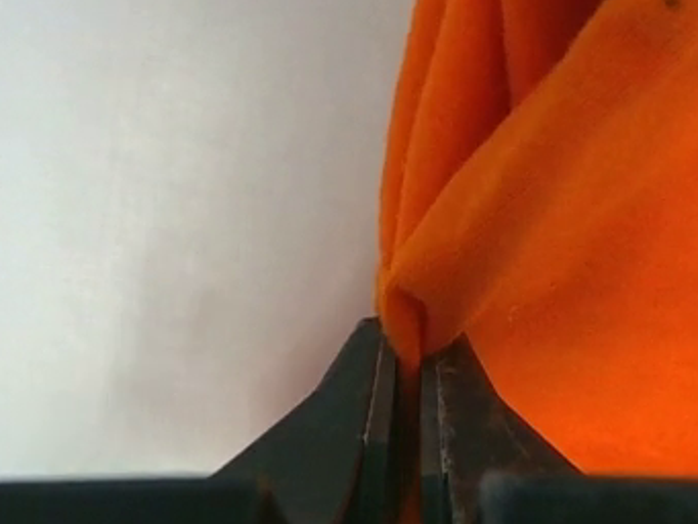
farther from camera (the spot at (357, 385) vs the spot at (201, 209)): the spot at (201, 209)
the spot at (379, 125) depth: 194 mm
the spot at (158, 80) depth value: 197 mm
front-most of the spot at (5, 172), the spot at (623, 9): the spot at (623, 9)
depth reading for the spot at (189, 111): 199 mm
real distance the spot at (379, 125) to the spot at (158, 80): 50 mm
